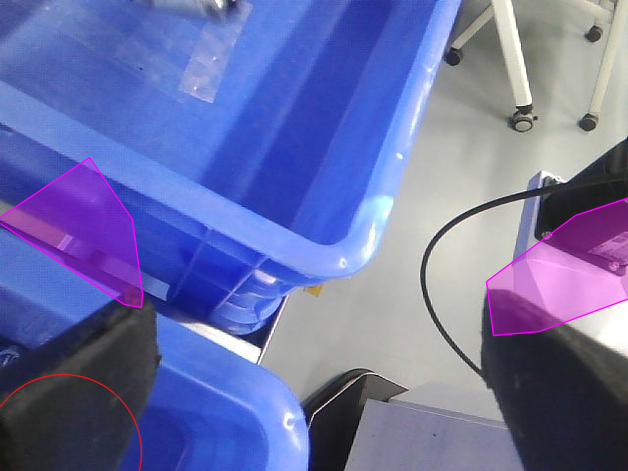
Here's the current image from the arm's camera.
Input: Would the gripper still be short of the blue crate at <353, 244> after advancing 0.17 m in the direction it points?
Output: No.
